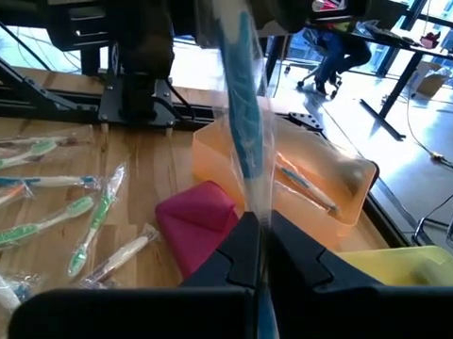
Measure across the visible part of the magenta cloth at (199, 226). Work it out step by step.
True size ≈ 9.2 cm
Endpoints: (167, 242), (234, 210)
Apparent size = √((234 - 167)² + (242 - 210)²) = 74 px
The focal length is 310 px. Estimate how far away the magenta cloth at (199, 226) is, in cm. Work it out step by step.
Depth = focal length · true size / apparent size = 310 · 9.2 / 74 = 38.5 cm
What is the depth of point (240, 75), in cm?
9.5
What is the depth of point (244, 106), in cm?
9.5
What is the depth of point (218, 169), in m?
0.439
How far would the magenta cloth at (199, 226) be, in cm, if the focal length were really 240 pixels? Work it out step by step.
Depth = focal length · true size / apparent size = 240 · 9.2 / 74 = 29.8 cm
